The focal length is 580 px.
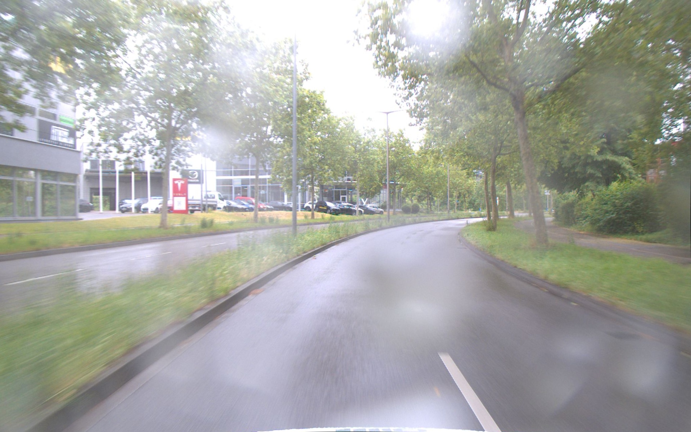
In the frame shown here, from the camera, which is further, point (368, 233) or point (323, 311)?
point (368, 233)

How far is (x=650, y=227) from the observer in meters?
29.5

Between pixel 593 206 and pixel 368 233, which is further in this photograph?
pixel 368 233

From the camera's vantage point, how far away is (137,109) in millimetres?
29048

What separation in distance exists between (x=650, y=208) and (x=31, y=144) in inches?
1386

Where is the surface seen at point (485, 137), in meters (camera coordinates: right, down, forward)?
(9.37, -4.97, 40.62)

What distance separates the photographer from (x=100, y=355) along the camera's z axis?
5022mm

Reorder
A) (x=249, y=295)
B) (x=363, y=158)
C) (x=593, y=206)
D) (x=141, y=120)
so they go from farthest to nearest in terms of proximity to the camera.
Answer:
(x=363, y=158)
(x=593, y=206)
(x=141, y=120)
(x=249, y=295)

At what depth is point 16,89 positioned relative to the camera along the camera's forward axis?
742 inches

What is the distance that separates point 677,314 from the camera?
25.9ft

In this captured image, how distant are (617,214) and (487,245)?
11489mm

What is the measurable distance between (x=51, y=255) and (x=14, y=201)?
18830 millimetres

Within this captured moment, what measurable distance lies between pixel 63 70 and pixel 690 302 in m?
18.9

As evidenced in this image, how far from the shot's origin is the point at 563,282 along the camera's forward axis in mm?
11935

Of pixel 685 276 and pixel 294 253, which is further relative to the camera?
pixel 294 253

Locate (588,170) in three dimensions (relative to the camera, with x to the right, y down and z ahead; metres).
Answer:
(17.69, -2.98, 43.20)

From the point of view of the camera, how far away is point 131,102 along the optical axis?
28.1 m

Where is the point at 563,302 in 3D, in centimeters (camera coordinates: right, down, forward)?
(394, 159, 1076)

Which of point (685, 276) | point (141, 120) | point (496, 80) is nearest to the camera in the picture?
point (685, 276)

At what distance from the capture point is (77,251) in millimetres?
19932

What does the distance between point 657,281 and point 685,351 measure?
15.3ft

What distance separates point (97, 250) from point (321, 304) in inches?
562

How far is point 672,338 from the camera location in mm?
7429
